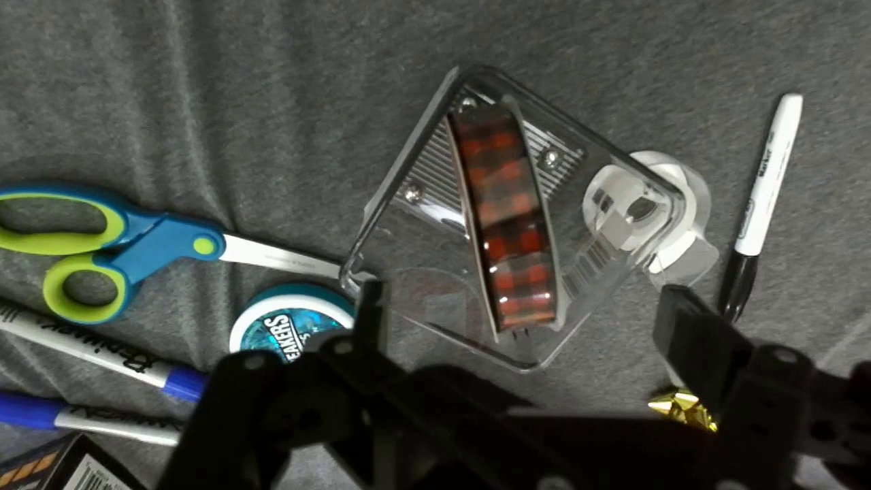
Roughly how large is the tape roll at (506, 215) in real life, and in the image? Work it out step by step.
Actual size ≈ 8.0 cm
Edges: (478, 108), (533, 324)
Size in the image = √((533 - 478)² + (324 - 108)²) = 223 px
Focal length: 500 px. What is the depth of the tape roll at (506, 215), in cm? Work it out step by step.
Depth = focal length × actual size / size in the image = 500 × 8.0 / 223 = 17.9 cm
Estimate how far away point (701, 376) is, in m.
0.136
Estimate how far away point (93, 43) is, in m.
0.217
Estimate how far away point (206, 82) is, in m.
0.228
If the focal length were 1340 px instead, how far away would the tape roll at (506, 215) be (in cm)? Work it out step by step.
Depth = focal length × actual size / size in the image = 1340 × 8.0 / 223 = 48.1 cm
